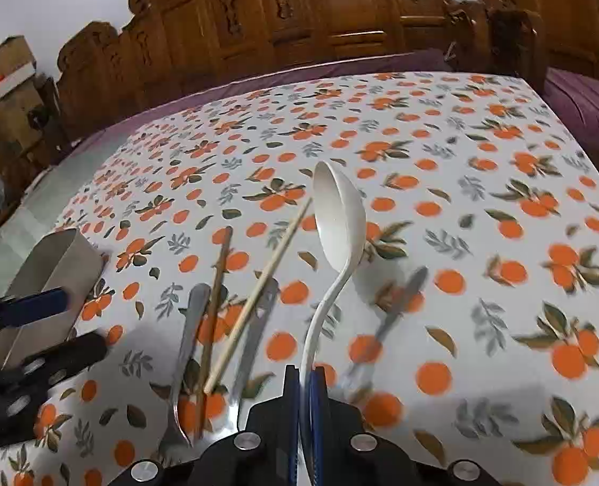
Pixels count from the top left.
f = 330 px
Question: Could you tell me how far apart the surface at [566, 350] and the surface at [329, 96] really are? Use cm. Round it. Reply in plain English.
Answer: 47 centimetres or so.

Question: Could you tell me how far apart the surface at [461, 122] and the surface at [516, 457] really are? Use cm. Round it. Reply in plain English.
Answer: 36 centimetres or so.

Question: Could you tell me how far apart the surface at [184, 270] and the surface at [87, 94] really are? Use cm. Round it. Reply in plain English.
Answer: 188 centimetres or so.

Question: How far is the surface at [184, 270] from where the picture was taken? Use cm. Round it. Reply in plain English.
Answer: The depth is 28 centimetres.

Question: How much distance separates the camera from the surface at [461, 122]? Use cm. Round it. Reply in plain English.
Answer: That's 35 centimetres.

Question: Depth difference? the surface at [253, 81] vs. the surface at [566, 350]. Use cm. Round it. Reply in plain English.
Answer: Something like 97 centimetres.

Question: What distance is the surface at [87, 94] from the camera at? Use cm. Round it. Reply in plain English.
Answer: Close to 148 centimetres.

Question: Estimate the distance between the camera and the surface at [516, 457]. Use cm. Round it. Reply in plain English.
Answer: It's about 11 centimetres away.

